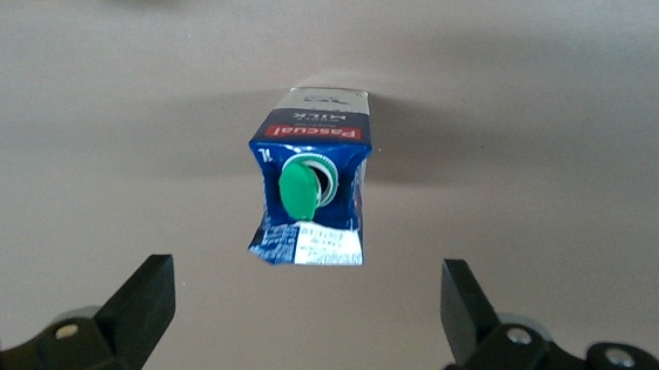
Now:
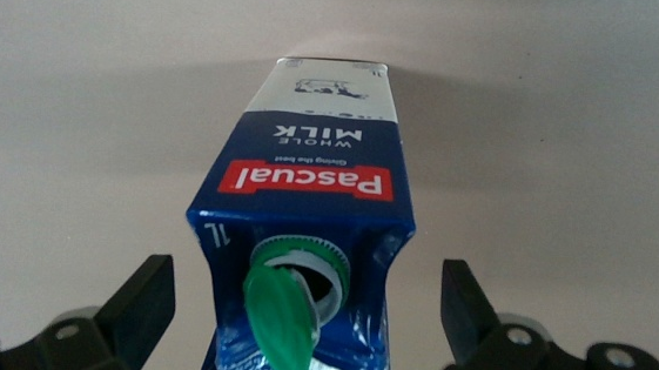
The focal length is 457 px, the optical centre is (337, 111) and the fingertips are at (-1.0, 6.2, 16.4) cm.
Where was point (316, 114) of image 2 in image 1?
[318, 109]
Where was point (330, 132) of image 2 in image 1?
[326, 116]
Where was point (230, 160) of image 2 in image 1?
[269, 125]
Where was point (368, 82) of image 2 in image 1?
[352, 98]
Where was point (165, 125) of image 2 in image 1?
[208, 138]
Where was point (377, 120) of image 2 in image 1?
[356, 112]
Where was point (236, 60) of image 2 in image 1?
[261, 90]
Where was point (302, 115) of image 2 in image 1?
[309, 110]
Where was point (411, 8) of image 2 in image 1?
[383, 53]
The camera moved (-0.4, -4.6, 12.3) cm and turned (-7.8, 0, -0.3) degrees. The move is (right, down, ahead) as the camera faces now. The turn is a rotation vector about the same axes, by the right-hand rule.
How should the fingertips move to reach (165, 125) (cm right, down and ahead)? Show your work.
Match in image 1: (208, 138)
Lens distortion: small
Without the rotation = (208, 138) rotated by (7.8, 0, 0.3) degrees = (208, 75)
Shift in y = 75 − 125 = -50 px
Pixels from centre = 75 − 111 = -36 px
Depth = (focal length × move down − pixels from centre × move ahead) / shift = (457 × (-4.6) − (-36) × 12.3) / (-50) = (-2102.2 − (-442.8)) / (-50) = -1659.4 / (-50) = 33.2 cm
Right of the camera = (x − centre x) × depth / focal length = (165 − 337) × 33.2 / 457 = -12.5 cm
Down from the camera = (y − centre y) × depth / focal length = (125 − 111) × 33.2 / 457 = 1.0 cm
Offset = (right, down, depth) − fingertips = (-12.5, 1.0, 33.2) − (-1.0, 6.2, 16.4) = (-11.5, -5.2, 16.8) cm
If I closed now, would that point be between the fingertips? no
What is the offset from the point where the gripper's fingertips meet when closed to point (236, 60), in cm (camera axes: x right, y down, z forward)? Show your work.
Match in image 1: (261, 90)
Lens distortion: small
Without the rotation = (261, 90) rotated by (7.8, 0, 0.3) degrees = (260, 26)
Shift in y = 26 − 60 = -34 px
Pixels from centre = 26 − 111 = -85 px
Depth = (focal length × move down − pixels from centre × move ahead) / shift = (457 × (-4.6) − (-85) × 12.3) / (-34) = (-2102.2 − (-1045.5)) / (-34) = -1056.7 / (-34) = 31.1 cm
Right of the camera = (x − centre x) × depth / focal length = (236 − 337) × 31.1 / 457 = -6.9 cm
Down from the camera = (y − centre y) × depth / focal length = (60 − 111) × 31.1 / 457 = -3.5 cm
Offset = (right, down, depth) − fingertips = (-6.9, -3.5, 31.1) − (-1.0, 6.2, 16.4) = (-5.9, -9.7, 14.7) cm
If I closed now, would that point be between the fingertips? no
